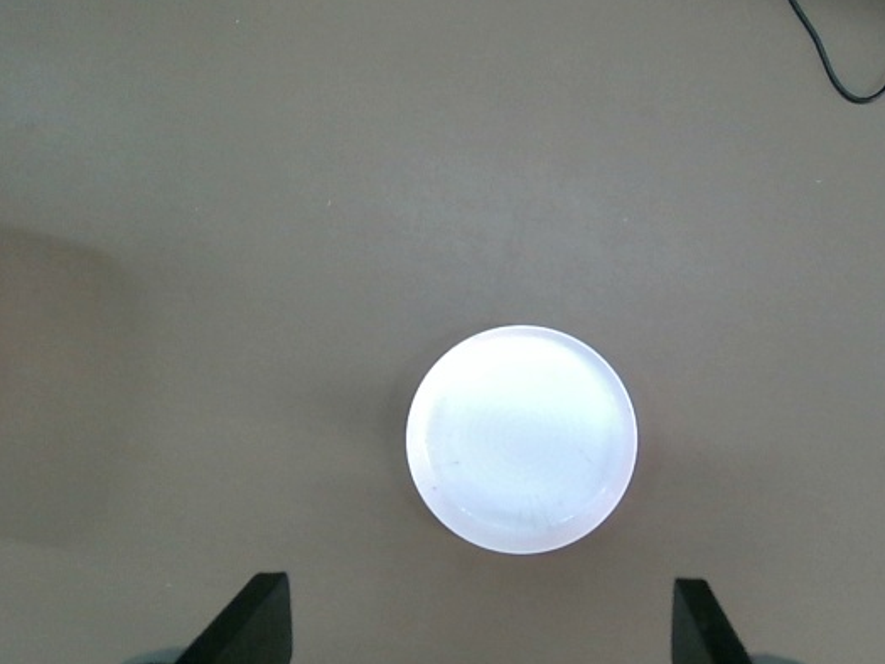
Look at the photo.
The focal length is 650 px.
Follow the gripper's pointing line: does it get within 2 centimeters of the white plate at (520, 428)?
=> No.
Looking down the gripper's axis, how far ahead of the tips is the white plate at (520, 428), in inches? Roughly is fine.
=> 14 inches in the pointing direction.
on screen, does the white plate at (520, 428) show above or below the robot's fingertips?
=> In the frame, the white plate at (520, 428) is above the robot's fingertips.
